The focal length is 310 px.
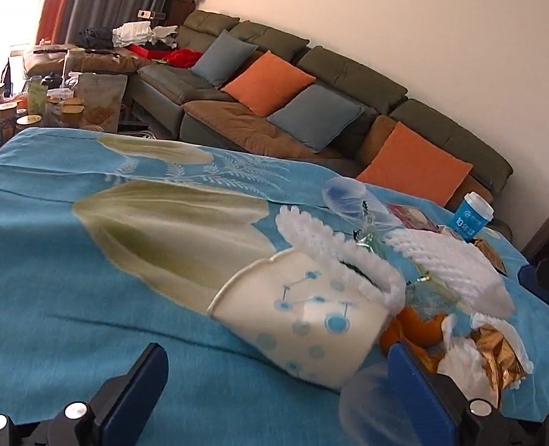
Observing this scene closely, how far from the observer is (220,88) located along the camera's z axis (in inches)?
72.74

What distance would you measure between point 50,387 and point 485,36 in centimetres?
197.3

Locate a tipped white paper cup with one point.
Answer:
(305, 319)

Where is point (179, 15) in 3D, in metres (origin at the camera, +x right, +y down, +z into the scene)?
(-0.935, -2.111, 2.524)

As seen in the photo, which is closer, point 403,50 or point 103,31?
point 403,50

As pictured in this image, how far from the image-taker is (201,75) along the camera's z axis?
1878mm

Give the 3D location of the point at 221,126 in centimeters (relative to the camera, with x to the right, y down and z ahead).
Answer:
(-23.6, -44.3, 135.7)

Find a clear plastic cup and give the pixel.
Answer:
[381,435]

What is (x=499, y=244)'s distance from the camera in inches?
20.48

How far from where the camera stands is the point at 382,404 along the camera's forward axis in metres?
0.155

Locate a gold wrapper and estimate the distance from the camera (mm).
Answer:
(497, 359), 181 mm

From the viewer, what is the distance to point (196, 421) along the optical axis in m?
0.112

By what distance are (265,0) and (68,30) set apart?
1.872 metres

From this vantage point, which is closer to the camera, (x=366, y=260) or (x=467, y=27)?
(x=366, y=260)

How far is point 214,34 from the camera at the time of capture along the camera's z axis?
2.101m

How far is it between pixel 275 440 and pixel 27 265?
0.159 metres

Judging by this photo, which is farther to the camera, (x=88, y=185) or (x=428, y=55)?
(x=428, y=55)

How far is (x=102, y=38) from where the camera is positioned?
6.212ft

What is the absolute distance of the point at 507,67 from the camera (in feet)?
3.751

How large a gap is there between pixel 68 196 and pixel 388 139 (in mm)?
1387
